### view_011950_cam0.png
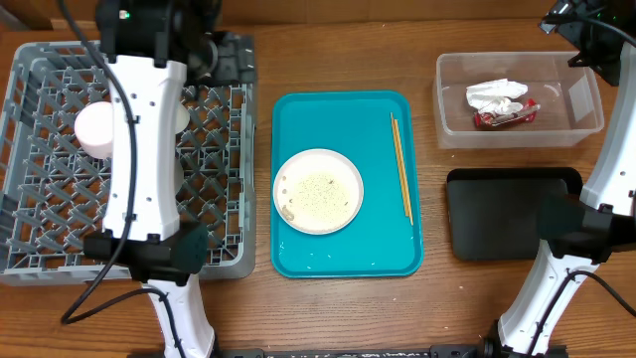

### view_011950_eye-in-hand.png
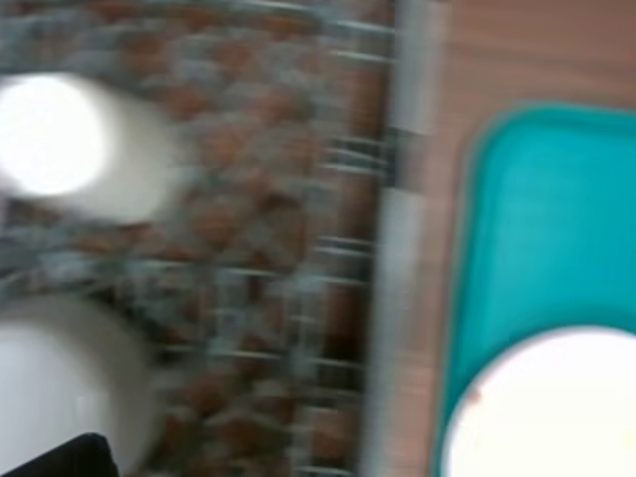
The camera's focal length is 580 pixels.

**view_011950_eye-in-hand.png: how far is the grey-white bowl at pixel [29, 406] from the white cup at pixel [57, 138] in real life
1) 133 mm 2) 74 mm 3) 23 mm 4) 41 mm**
1

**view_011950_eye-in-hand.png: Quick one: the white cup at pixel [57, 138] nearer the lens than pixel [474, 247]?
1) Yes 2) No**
1

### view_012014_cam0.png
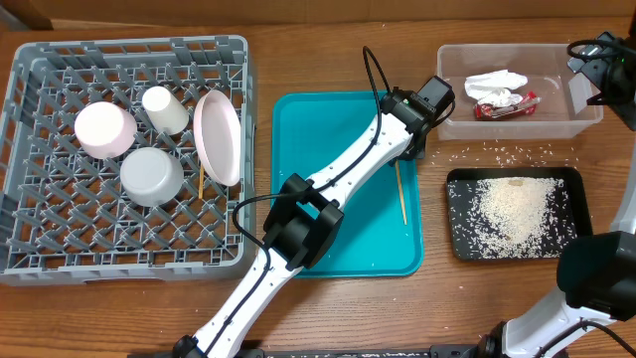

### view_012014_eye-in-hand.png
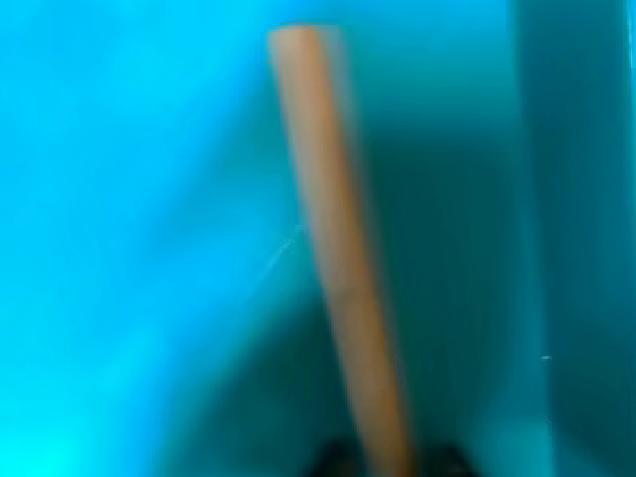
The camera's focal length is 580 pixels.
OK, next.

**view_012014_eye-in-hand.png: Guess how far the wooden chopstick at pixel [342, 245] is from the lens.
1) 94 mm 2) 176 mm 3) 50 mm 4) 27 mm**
1

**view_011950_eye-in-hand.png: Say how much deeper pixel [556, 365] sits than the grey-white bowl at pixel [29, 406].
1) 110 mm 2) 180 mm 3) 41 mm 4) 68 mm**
4

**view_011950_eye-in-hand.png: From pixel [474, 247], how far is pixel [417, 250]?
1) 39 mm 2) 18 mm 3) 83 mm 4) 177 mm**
1

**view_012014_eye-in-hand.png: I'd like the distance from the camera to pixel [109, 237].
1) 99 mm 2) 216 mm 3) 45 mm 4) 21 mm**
1

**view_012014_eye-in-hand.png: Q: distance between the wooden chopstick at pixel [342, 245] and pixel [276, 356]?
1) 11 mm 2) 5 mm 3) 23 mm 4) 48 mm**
3

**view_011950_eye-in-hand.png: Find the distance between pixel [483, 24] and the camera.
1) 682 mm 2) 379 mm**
2

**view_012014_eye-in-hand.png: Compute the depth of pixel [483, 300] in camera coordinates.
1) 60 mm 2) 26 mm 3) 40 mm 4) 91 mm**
4

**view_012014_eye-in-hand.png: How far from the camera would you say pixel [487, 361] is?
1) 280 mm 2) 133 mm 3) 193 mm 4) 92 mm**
4

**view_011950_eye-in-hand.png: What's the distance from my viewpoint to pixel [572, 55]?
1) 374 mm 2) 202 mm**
1

